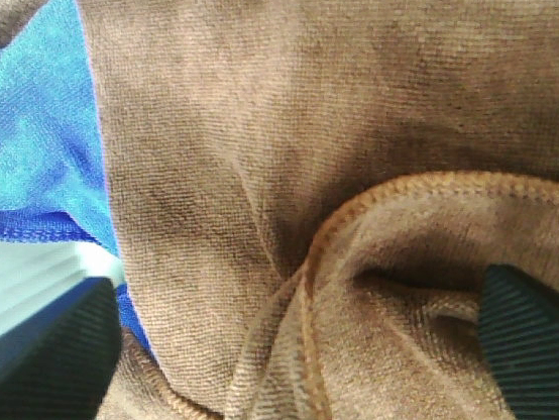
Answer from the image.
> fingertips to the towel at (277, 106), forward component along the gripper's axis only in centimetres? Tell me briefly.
Approx. 3.7 centimeters.
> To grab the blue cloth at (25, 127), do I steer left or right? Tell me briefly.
The blue cloth at (25, 127)? left.
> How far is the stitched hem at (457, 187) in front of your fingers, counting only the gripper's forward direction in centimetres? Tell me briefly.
Around 1.1 centimeters forward.
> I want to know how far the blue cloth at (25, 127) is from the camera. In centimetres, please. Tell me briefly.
Roughly 17.7 centimeters.
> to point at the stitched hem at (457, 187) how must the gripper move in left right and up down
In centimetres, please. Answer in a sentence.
Jog 4.0 centimeters to the right and 2.6 centimeters up.
